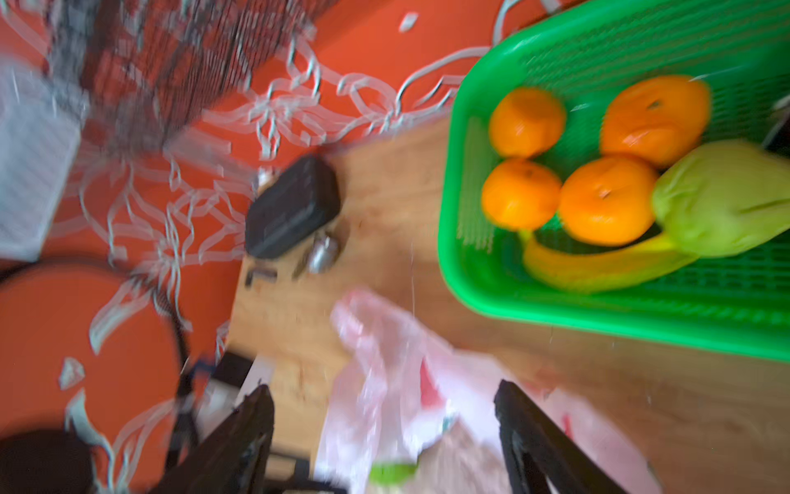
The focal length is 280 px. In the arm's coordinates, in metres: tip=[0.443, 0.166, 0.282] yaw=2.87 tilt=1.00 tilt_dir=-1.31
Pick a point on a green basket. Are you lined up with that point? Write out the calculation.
Green basket: pixel (572, 60)
Where the gripper would land if it went straight down: (546, 370)
Offset right in the picture ≈ 0.083 m
Offset up in the picture ≈ 0.275 m
Picture right, in the arm's axes = (cos(yaw), sin(yaw)) = (cos(2.87), sin(2.87)) = (-0.963, 0.268)
Picture up, in the arm's axes = (-sin(yaw), cos(yaw)) = (-0.268, -0.963)
Move = offset right × picture right + offset up × picture up = 0.083 × (-0.963, 0.268) + 0.275 × (-0.268, -0.963) = (-0.154, -0.243) m
Goal = tip + move = (0.443, 0.166) + (-0.154, -0.243) = (0.289, -0.077) m
Distance to move = √((-0.154)² + (-0.243)²) = 0.288 m
Lined up (within 0.02 m)? 0.288 ≥ 0.02, so no
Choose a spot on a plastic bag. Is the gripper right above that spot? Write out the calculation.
Plastic bag: pixel (399, 378)
Where the gripper would land if it went straight down: (546, 370)
Offset right in the picture ≈ -0.120 m
Offset up in the picture ≈ -0.009 m
Picture right, in the arm's axes = (cos(yaw), sin(yaw)) = (cos(2.87), sin(2.87)) = (-0.963, 0.268)
Picture up, in the arm's axes = (-sin(yaw), cos(yaw)) = (-0.268, -0.963)
Move = offset right × picture right + offset up × picture up = -0.120 × (-0.963, 0.268) + (-0.009) × (-0.268, -0.963) = (0.118, -0.023) m
Goal = tip + move = (0.443, 0.166) + (0.118, -0.023) = (0.561, 0.143) m
Distance to move = √(0.118² + (-0.023)²) = 0.120 m
Lined up (within 0.02 m)? 0.120 ≥ 0.02, so no
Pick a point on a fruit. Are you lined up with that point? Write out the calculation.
Fruit: pixel (656, 117)
Where the gripper would land if it went straight down: (546, 370)
Offset right in the picture ≈ 0.128 m
Offset up in the picture ≈ 0.193 m
Picture right, in the arm's axes = (cos(yaw), sin(yaw)) = (cos(2.87), sin(2.87)) = (-0.963, 0.268)
Picture up, in the arm's axes = (-sin(yaw), cos(yaw)) = (-0.268, -0.963)
Move = offset right × picture right + offset up × picture up = 0.128 × (-0.963, 0.268) + 0.193 × (-0.268, -0.963) = (-0.175, -0.152) m
Goal = tip + move = (0.443, 0.166) + (-0.175, -0.152) = (0.268, 0.014) m
Distance to move = √((-0.175)² + (-0.152)²) = 0.232 m
Lined up (within 0.02 m)? 0.232 ≥ 0.02, so no
